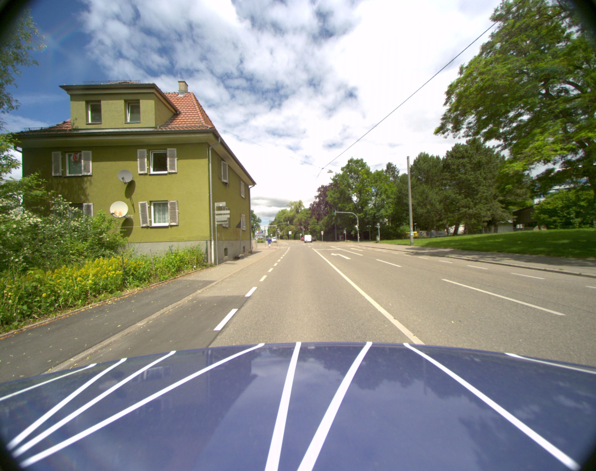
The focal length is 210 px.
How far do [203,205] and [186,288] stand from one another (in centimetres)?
523

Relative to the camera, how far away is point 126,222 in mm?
10870

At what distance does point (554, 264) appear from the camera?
9.13 metres

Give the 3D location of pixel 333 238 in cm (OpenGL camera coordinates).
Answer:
(926, -7, -5648)

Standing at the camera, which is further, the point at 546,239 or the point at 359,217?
the point at 359,217

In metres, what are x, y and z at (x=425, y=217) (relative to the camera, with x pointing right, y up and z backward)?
(21.80, 3.41, -35.96)

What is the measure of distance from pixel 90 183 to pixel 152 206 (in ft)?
10.8

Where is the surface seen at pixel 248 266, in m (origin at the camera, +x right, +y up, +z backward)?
(-2.95, -1.66, -12.27)

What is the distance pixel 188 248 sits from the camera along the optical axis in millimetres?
10816

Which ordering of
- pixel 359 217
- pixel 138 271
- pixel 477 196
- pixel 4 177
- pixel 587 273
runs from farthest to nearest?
pixel 359 217, pixel 477 196, pixel 587 273, pixel 138 271, pixel 4 177

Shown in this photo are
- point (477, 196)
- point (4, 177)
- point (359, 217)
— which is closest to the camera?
point (4, 177)

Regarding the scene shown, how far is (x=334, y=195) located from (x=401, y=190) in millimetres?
14860

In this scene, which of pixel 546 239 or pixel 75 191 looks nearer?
pixel 75 191

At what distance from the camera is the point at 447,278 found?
24.7 ft

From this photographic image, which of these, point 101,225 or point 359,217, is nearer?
point 101,225

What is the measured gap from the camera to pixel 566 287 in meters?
6.06

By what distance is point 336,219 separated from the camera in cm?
5028

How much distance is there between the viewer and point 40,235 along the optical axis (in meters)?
6.48

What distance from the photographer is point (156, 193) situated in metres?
10.9

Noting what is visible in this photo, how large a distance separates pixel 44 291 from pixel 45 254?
3069 mm

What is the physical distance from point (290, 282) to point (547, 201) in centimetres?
3338

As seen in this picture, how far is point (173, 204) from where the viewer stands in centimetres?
1081

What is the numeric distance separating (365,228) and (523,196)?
90.0ft
